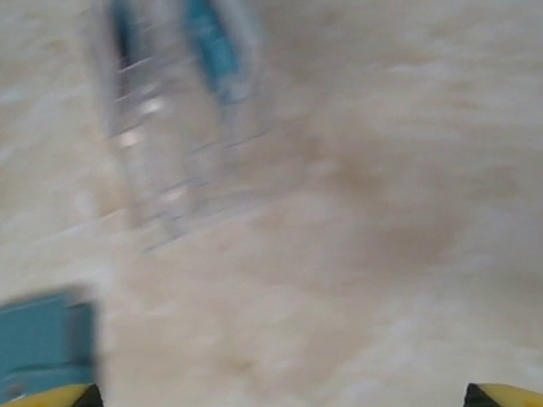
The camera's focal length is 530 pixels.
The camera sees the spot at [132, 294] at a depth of 31.7 centimetres.
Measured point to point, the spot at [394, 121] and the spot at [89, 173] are 21.1 centimetres apart.
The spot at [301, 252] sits 31.0 centimetres from the camera.
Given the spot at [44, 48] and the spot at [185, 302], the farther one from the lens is the spot at [44, 48].
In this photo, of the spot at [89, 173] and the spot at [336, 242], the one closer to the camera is the spot at [336, 242].
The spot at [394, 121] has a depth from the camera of 34.2 centimetres.
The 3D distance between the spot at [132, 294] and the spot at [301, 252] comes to 10.5 centimetres.
